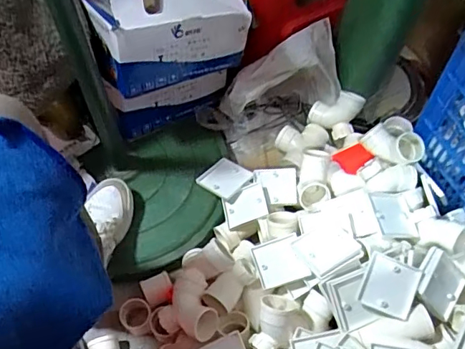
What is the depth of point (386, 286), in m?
0.760
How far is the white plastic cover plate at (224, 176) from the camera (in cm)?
100.2
